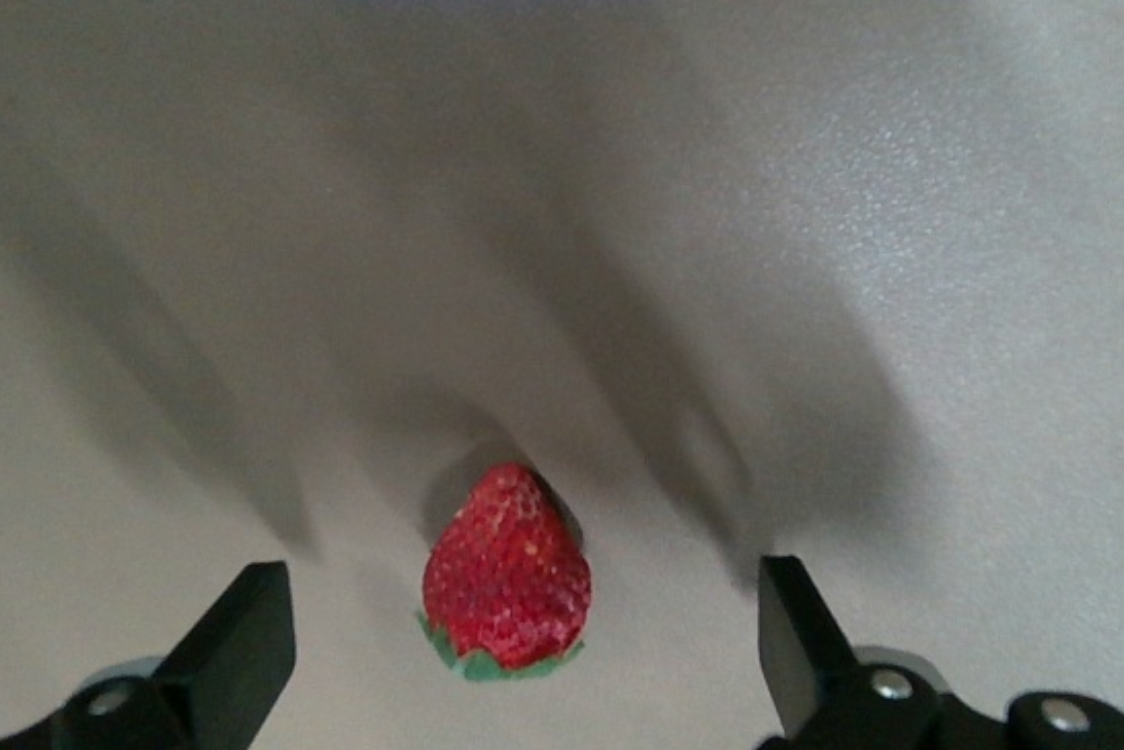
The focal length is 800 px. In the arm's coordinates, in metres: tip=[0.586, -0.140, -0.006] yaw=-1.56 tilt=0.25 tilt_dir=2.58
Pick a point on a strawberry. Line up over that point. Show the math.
Strawberry: at (505, 575)
Going straight down, the gripper lands at: (527, 596)
Error right in the image ≈ 0.000 m
Error up in the image ≈ 0.020 m
Image right, in the arm's axes = (cos(yaw), sin(yaw)) = (cos(-1.56), sin(-1.56)) = (0.011, -1.000)
Image up, in the arm's axes = (-sin(yaw), cos(yaw)) = (1.000, 0.011)
Move = error right * image right + error up * image up = 0.000 * (0.011, -1.000) + 0.020 * (1.000, 0.011) = (0.020, 0.000) m
New position = tip + move = (0.586, -0.140) + (0.020, 0.000) = (0.606, -0.140) m
Length of the move = sqrt(0.020^2 + 0.000^2) = 0.02000 m
Lined up to begin with (within 0.02 m)? 0.02000 >= 0.02, so no
